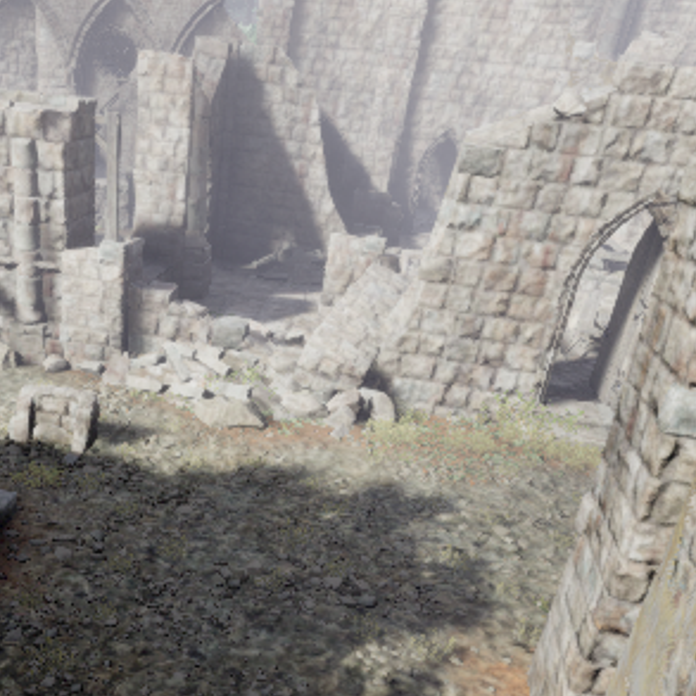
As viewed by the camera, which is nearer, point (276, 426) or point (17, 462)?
point (17, 462)

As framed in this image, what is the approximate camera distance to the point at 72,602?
7.89 m

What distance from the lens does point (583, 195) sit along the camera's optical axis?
1474cm

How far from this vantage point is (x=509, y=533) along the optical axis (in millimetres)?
11207

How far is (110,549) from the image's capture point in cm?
907

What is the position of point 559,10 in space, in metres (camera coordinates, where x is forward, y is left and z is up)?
(32.72, -7.32, 11.76)

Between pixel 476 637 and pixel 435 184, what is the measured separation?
37.1m

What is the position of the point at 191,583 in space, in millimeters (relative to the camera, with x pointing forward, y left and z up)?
(8616, 1881, -2821)

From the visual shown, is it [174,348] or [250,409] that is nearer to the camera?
[250,409]

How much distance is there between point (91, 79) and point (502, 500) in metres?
28.6

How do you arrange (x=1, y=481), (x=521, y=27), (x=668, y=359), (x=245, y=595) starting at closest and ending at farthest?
(x=668, y=359) → (x=245, y=595) → (x=1, y=481) → (x=521, y=27)

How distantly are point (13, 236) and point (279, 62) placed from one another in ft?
37.0

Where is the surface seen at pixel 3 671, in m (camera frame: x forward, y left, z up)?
(6.64, 3.39, -3.16)

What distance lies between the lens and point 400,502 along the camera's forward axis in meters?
11.7

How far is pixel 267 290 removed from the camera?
22.3 m

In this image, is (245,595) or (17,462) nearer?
(245,595)

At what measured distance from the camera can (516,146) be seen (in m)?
14.6

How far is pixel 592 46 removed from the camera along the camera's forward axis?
32897 millimetres

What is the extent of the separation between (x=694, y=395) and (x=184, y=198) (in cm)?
1569

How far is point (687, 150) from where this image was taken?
1448cm

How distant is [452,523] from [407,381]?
4.91 meters

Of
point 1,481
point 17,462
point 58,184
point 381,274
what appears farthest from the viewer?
point 381,274

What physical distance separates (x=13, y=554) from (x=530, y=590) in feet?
21.6
